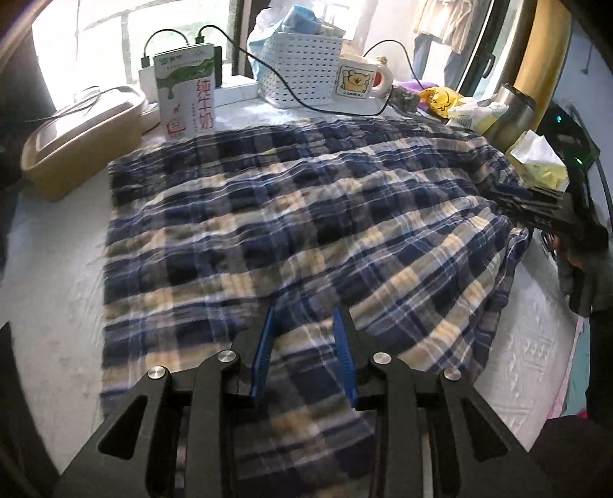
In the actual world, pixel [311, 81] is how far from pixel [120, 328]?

Approximately 35 cm.

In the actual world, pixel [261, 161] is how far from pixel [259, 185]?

Approximately 3 cm.

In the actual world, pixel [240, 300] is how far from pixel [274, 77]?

Approximately 29 cm.

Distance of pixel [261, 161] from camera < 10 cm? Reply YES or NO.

NO.

